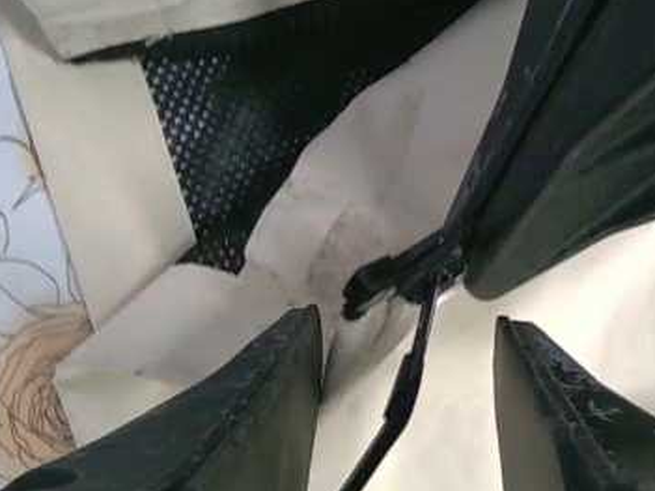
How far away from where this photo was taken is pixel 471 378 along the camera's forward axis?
0.19 meters

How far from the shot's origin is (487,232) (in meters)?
0.15

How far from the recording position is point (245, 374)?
0.11 meters

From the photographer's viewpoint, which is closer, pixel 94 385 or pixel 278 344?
pixel 278 344

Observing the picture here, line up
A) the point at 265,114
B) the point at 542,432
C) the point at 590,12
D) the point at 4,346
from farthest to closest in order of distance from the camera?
the point at 265,114 → the point at 4,346 → the point at 590,12 → the point at 542,432

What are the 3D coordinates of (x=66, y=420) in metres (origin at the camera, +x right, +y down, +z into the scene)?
(-0.053, 0.036, 0.173)

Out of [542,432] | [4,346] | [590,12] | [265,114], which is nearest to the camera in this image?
[542,432]

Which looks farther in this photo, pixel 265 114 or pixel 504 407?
pixel 265 114

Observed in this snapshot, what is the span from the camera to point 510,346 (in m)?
0.12

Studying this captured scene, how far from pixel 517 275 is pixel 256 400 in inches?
2.90

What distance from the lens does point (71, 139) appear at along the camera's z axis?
179 millimetres

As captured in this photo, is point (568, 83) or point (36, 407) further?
point (36, 407)

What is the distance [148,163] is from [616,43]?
0.11m

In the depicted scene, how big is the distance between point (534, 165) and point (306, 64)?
0.08m

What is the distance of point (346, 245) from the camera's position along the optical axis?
17.3 cm

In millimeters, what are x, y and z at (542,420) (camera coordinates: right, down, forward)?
(25, 20, 91)

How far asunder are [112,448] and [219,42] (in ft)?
0.42

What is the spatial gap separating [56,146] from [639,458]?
0.14 meters

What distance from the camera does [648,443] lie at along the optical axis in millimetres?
84

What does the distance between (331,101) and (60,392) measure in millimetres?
92

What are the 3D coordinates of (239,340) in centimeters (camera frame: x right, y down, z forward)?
(-1.8, 2.0, 17.2)

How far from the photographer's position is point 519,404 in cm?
10.8

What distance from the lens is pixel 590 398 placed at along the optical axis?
0.323 ft
